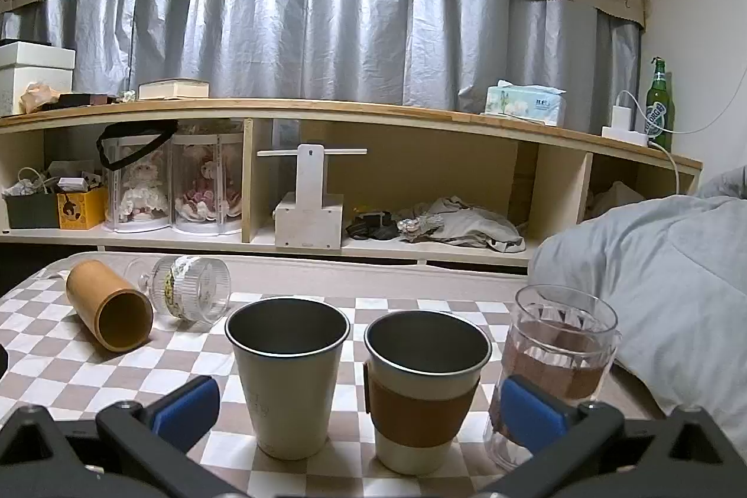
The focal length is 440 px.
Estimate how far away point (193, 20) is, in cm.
93.9
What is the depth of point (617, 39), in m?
1.02
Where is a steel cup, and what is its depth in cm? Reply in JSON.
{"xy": [286, 375], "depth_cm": 26.0}
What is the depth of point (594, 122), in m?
1.09
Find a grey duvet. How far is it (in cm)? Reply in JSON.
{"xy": [709, 309], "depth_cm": 41.6}
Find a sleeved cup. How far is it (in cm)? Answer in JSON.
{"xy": [425, 391], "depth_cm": 25.3}
